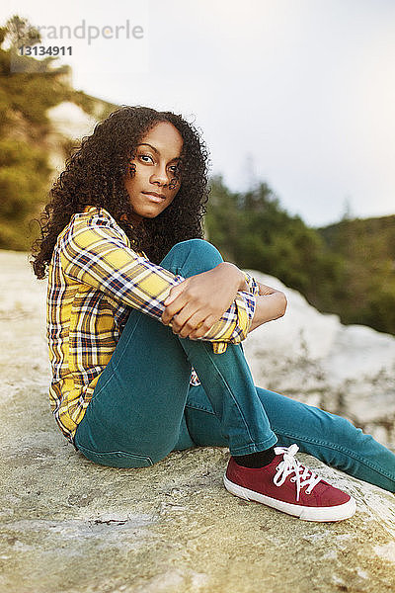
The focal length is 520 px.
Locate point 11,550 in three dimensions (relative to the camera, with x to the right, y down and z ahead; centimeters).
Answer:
(-44, 60, 123)

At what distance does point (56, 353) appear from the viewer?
1646mm

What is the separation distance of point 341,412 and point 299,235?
15620mm

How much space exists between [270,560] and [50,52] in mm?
8978

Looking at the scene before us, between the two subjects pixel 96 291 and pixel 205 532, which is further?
pixel 96 291

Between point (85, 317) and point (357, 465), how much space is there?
112 centimetres

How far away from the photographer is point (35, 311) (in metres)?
4.19

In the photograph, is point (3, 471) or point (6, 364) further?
point (6, 364)

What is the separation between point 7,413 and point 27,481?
79 centimetres

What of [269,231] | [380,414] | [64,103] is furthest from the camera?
[269,231]

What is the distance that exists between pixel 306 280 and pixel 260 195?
675 centimetres

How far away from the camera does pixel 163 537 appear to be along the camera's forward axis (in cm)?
130

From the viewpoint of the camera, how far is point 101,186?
1.73m

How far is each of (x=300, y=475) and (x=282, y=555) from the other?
0.25m

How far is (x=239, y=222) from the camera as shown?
70.1ft

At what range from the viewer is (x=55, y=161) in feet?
37.6

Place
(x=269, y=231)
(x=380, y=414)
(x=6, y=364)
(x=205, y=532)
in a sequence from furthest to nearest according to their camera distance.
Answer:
1. (x=269, y=231)
2. (x=380, y=414)
3. (x=6, y=364)
4. (x=205, y=532)

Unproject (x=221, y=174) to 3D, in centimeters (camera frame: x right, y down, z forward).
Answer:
(109, -549, 2328)

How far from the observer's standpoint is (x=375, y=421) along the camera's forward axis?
15.3 feet

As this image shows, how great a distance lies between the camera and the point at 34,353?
336 centimetres

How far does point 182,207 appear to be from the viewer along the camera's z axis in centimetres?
208

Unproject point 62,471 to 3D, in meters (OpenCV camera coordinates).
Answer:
(-0.45, 0.59, 1.74)

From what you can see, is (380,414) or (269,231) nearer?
(380,414)
